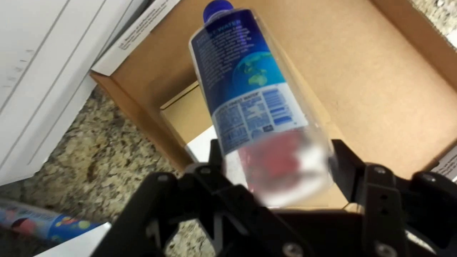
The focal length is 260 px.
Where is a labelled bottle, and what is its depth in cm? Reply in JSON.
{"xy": [276, 149], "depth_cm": 13.6}
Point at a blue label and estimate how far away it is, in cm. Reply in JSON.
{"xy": [252, 105], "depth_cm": 14.2}
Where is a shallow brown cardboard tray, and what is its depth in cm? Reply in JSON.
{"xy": [376, 70], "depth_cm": 33.5}
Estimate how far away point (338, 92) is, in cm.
33.9
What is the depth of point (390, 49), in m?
0.333
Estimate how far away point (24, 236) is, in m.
0.375
